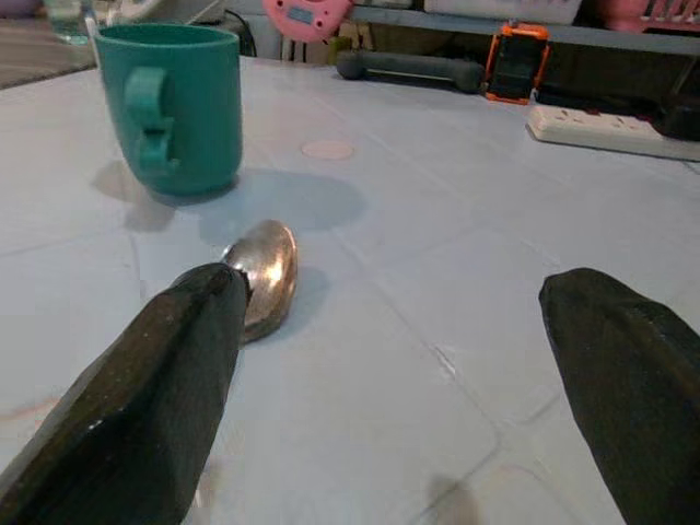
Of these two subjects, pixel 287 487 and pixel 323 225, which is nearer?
pixel 287 487

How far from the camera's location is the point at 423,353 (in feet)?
0.623

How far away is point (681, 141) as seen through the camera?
0.433 meters

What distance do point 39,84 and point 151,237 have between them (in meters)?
0.395

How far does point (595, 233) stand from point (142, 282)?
27.9 cm

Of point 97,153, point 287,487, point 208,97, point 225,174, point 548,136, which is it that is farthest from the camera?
point 548,136

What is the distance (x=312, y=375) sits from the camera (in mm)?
175

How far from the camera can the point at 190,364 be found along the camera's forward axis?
6.9cm

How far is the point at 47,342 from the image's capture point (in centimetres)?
17.9

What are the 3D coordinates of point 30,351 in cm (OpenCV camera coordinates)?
(-12.7, 3.9, 17.4)

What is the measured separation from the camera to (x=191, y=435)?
72 millimetres

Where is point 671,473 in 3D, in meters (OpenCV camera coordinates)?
(0.045, 0.031, 0.062)

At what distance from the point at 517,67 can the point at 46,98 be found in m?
0.540

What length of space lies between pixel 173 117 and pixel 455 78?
1.488 ft

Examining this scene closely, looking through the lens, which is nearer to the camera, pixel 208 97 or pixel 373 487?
pixel 373 487

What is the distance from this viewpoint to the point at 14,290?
0.667 feet

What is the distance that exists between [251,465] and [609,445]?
0.108 meters

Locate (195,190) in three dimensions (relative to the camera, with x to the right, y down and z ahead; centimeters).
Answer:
(-9.9, -4.1, 28.2)

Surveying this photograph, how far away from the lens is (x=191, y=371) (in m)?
0.070

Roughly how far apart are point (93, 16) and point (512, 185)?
703 millimetres

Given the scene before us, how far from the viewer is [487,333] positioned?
0.204 m

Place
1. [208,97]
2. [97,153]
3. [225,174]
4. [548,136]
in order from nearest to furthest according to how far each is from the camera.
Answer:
1. [208,97]
2. [225,174]
3. [97,153]
4. [548,136]

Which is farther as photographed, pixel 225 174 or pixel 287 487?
pixel 225 174
